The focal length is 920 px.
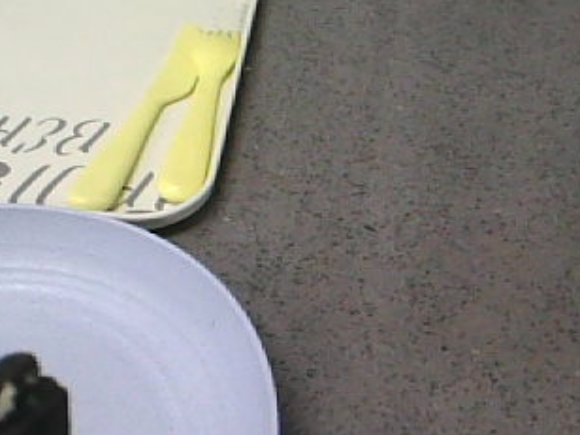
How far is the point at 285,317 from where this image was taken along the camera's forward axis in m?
0.38

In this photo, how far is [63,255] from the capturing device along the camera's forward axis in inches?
15.20

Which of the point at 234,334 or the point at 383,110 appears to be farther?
the point at 383,110

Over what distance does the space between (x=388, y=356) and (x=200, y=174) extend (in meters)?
0.13

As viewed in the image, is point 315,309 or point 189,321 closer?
point 189,321

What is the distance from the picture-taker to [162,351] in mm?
359

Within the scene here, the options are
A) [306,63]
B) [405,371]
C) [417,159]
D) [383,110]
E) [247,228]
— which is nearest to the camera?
[405,371]

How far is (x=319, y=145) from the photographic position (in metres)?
0.47

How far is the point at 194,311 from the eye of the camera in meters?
0.36

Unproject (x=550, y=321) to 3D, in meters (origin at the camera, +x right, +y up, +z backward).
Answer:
(0.107, -0.042, -0.383)

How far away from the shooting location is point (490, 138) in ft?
1.56

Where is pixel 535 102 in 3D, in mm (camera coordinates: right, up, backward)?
(134, 63, -502)

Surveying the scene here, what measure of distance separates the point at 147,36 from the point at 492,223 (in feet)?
0.77

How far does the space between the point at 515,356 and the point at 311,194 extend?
0.12 metres

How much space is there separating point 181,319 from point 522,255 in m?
0.15

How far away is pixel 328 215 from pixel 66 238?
0.389 feet

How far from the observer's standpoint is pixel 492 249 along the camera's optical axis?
0.41 metres

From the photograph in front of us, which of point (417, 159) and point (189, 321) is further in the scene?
point (417, 159)

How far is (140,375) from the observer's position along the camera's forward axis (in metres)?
0.35

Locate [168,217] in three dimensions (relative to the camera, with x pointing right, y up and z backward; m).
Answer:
(-0.053, 0.000, -0.411)

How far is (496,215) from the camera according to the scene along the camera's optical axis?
43.1 cm

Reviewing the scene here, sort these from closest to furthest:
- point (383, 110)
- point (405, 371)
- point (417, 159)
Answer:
point (405, 371), point (417, 159), point (383, 110)

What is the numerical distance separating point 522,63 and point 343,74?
106 mm
